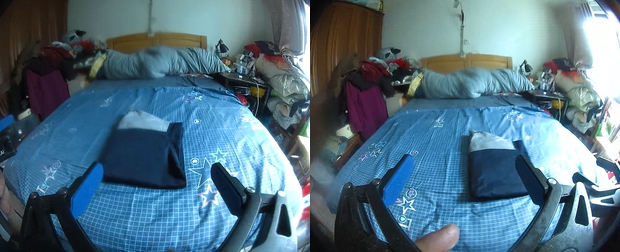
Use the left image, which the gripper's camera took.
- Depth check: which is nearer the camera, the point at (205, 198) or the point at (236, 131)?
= point at (205, 198)
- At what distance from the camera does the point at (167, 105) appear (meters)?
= 0.729
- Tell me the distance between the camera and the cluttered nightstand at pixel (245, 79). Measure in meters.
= 1.058
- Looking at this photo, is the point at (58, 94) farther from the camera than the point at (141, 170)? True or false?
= true
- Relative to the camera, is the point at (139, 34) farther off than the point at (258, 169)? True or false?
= true
